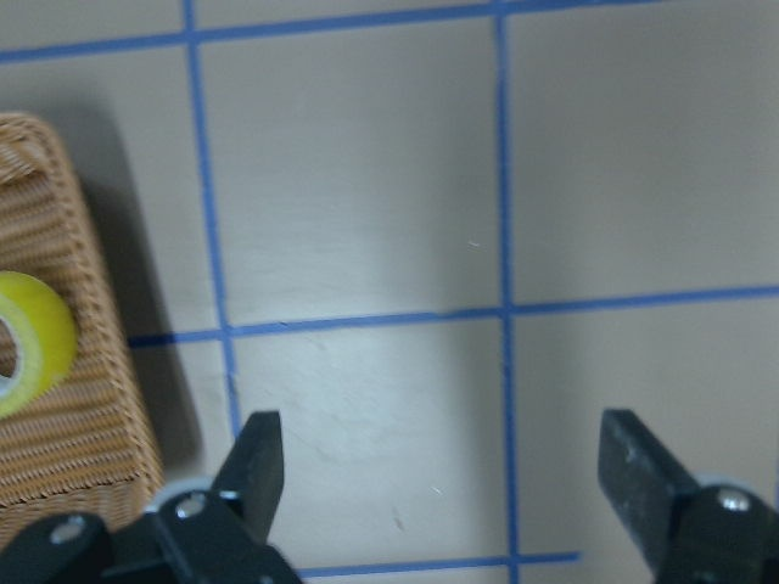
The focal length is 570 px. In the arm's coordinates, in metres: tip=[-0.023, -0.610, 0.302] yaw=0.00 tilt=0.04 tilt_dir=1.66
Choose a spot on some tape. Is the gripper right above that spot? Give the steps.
Tape: at (37, 316)
Spot straight below the gripper: (423, 272)
Gap right in the image ≈ -0.290 m
Gap up in the image ≈ -0.023 m
Image right, in the arm's axes = (cos(yaw), sin(yaw)) = (cos(0.00), sin(0.00)) = (1.000, 0.000)
Image up, in the arm's axes = (-sin(yaw), cos(yaw)) = (0.000, 1.000)
Move = gap right × image right + gap up × image up = -0.290 × (1.000, 0.000) + (-0.023) × (0.000, 1.000) = (-0.290, -0.023) m
Goal = tip + move = (-0.023, -0.610) + (-0.290, -0.023) = (-0.313, -0.633) m
Distance to move = √((-0.290)² + (-0.023)²) = 0.291 m
Lined up (within 0.02 m)? 0.291 ≥ 0.02, so no
